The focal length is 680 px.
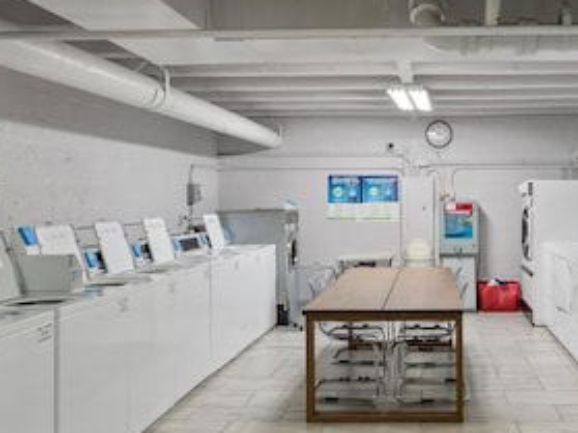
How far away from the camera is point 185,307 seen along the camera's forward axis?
5.55 m

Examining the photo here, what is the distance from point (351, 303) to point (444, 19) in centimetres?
245

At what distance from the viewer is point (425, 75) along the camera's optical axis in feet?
20.7

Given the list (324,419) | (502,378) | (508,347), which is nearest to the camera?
(324,419)

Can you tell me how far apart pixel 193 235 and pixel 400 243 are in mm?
3140

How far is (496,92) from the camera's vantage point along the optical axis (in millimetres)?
6942

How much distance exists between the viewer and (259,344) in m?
7.49

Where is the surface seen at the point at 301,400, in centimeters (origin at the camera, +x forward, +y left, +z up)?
(530, -12, -140)

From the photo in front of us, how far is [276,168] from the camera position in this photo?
9.43m

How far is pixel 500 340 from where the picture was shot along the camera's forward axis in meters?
7.03

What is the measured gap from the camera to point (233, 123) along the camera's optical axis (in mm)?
7050

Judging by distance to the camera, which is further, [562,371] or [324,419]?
[562,371]

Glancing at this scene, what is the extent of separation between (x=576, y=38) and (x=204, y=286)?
3687mm

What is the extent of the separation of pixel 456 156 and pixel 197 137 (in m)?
3.38

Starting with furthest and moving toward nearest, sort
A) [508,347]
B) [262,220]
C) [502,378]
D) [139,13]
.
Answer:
[262,220], [508,347], [502,378], [139,13]

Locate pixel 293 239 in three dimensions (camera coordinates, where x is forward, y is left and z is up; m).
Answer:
(8.91, -0.09, -0.29)

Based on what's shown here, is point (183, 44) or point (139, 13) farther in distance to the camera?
point (183, 44)

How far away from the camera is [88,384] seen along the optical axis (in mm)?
3987

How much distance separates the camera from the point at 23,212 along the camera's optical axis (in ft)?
16.3

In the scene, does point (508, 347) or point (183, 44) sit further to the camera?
point (508, 347)

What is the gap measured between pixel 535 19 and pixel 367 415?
9.35ft

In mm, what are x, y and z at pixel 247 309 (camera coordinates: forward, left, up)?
(7313, 389, -963)

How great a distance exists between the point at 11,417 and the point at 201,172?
5677mm
